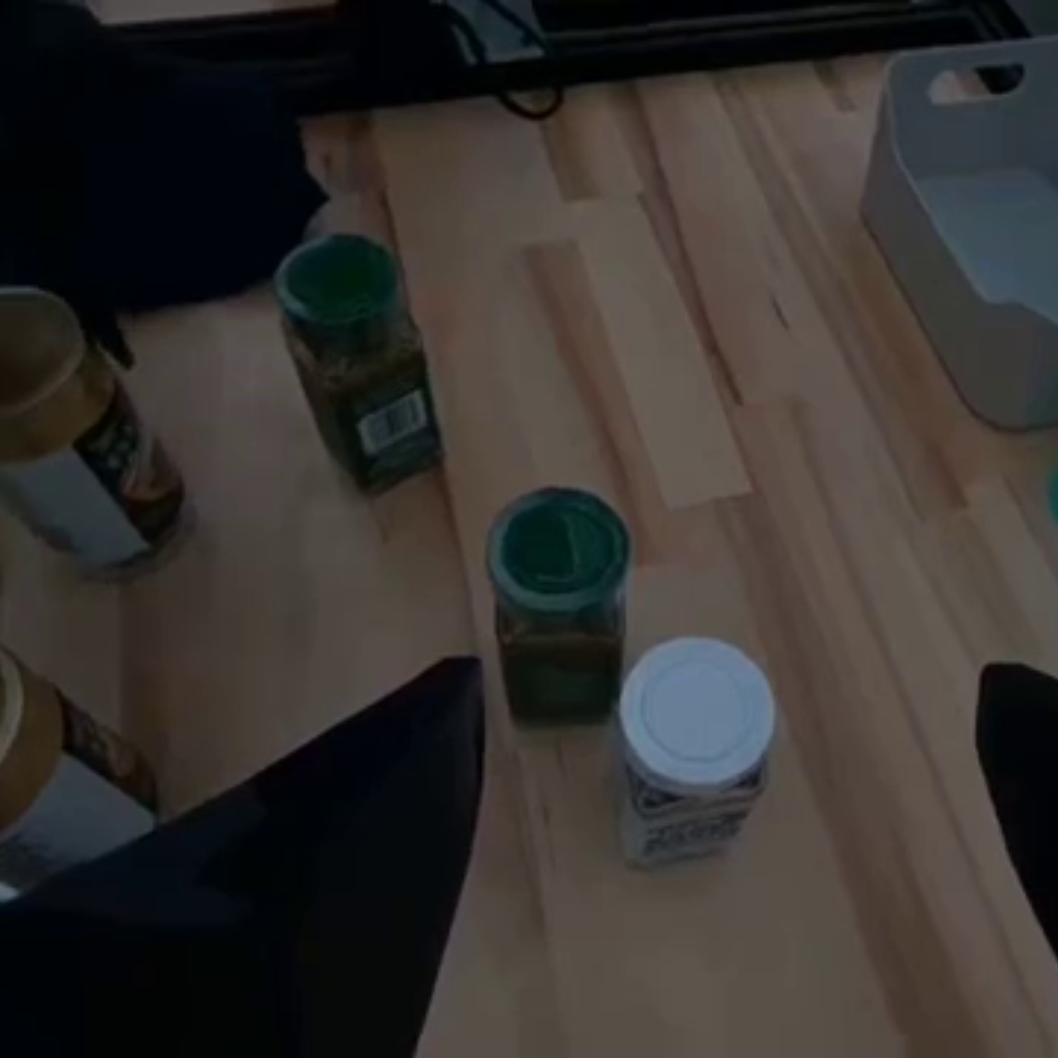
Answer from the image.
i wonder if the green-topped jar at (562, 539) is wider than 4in No.
